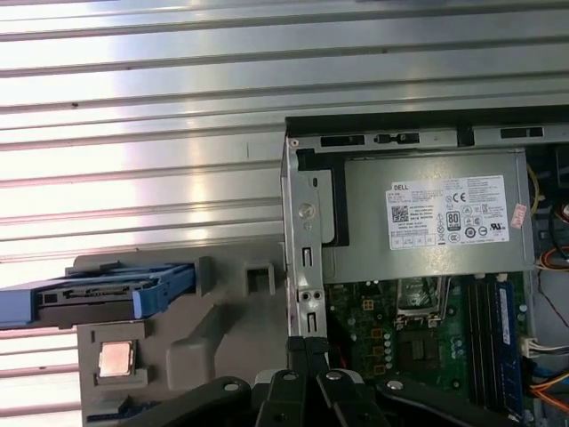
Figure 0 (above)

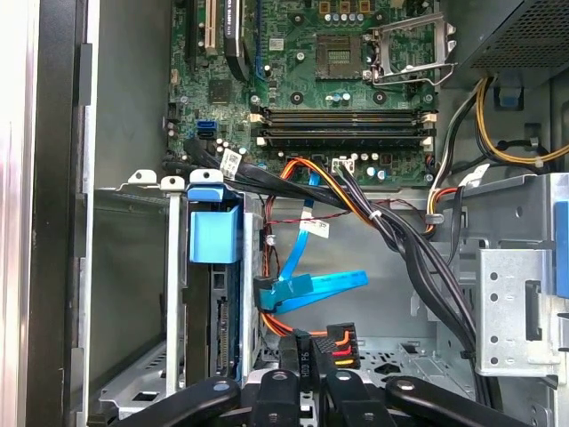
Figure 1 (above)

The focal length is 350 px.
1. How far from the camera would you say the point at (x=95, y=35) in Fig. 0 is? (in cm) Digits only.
38.6
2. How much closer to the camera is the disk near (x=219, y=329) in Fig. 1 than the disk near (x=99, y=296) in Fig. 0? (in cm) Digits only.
3.4
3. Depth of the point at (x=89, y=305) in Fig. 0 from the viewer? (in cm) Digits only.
21.9
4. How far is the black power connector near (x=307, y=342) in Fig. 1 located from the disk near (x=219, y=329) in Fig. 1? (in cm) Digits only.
5.1
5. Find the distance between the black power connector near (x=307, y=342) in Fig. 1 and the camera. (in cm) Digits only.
16.1
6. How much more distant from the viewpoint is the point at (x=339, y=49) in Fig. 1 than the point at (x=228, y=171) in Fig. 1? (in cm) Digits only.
6.3
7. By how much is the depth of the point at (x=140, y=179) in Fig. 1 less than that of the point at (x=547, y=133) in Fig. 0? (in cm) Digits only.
3.1
